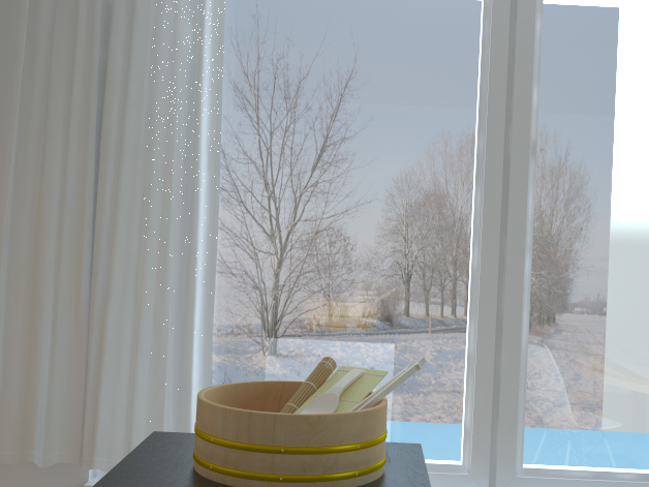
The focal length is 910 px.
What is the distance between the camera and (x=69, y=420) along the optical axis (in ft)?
10.1

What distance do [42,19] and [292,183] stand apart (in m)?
0.99

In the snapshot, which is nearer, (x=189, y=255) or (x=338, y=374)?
(x=338, y=374)

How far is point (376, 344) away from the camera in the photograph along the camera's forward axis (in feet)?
10.5

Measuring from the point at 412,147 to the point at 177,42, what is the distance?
0.87 meters

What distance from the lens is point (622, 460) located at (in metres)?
3.15

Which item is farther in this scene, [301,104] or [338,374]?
[301,104]

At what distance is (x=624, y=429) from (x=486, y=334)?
1.94ft

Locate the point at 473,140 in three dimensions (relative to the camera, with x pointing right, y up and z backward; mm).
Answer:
(523, 362, -3166)

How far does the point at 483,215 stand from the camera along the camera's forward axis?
313 cm

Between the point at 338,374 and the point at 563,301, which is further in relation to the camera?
the point at 563,301

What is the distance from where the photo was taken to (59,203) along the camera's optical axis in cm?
308

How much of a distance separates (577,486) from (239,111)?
5.73ft

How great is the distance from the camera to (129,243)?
9.96 feet

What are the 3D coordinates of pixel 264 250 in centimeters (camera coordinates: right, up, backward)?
(-21, -2, -321)

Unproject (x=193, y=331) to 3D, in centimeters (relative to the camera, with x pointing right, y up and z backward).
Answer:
(-43, -29, -304)

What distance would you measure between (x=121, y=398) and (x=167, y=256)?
18.9 inches

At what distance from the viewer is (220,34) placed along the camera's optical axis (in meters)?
3.10

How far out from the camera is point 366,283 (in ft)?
10.5

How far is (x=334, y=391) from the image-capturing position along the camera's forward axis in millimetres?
1905

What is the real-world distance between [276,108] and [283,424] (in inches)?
68.8
